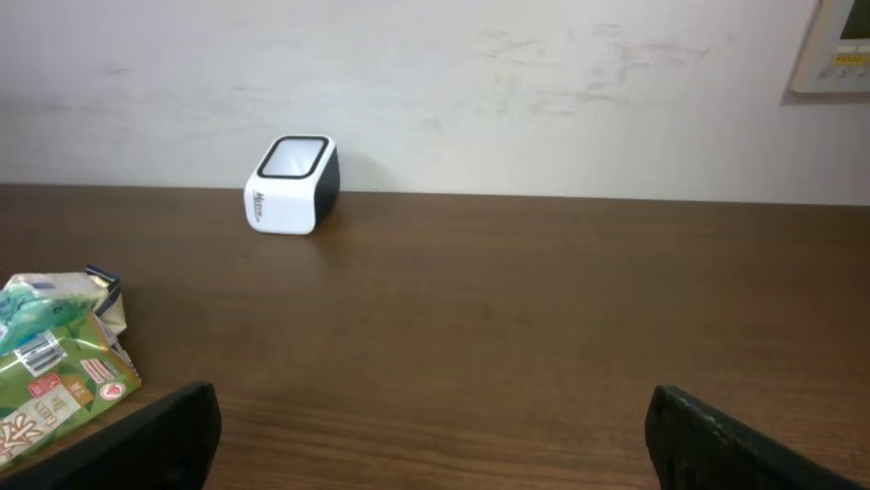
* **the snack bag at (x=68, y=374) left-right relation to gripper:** Left.
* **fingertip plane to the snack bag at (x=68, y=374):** 6.1 in.
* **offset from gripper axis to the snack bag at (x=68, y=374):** Left 9.6 in, down 5.1 in.
